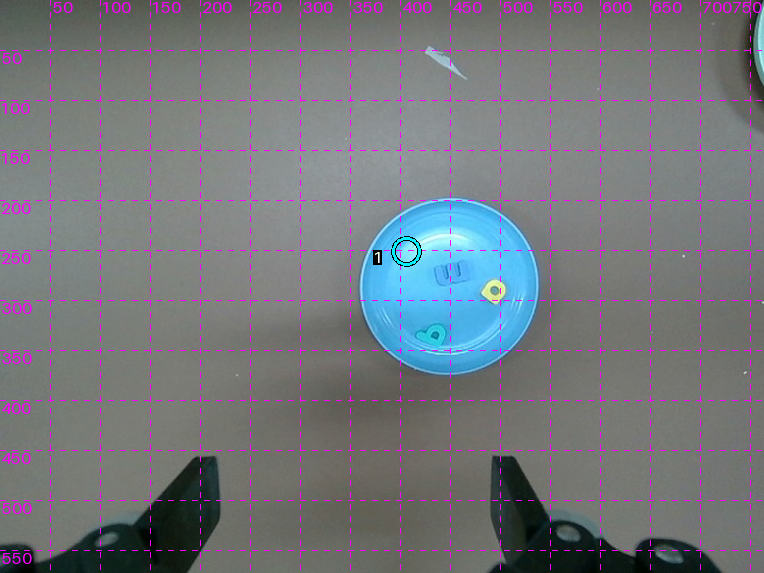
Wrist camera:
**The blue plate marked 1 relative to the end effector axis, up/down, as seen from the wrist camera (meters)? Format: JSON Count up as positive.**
{"up_m": 0.076}

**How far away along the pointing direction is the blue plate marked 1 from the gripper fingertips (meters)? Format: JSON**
{"estimate_m": 0.368}

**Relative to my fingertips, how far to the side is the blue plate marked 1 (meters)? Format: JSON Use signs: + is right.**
{"right_m": 0.033}

